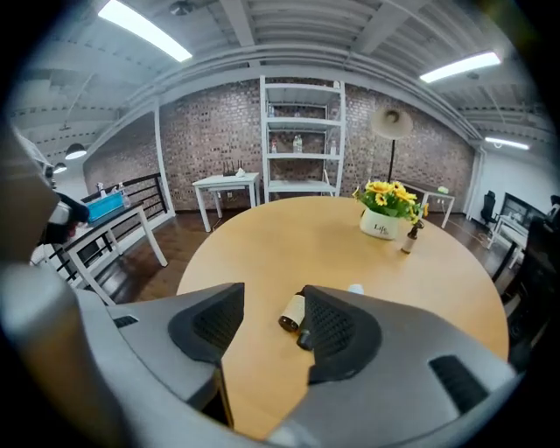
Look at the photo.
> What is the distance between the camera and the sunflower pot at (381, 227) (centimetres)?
The camera is 34.9 cm from the sunflower pot at (381, 227).
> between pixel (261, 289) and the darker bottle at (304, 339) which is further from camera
Pixel (261, 289) is the more distant one.
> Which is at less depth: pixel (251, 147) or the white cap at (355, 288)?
That would be the white cap at (355, 288).
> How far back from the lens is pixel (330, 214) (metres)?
It's 0.543 m away.
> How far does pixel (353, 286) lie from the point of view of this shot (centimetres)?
Approximately 19.8 cm.
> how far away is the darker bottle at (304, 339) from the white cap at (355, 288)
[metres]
roughly 0.120 m
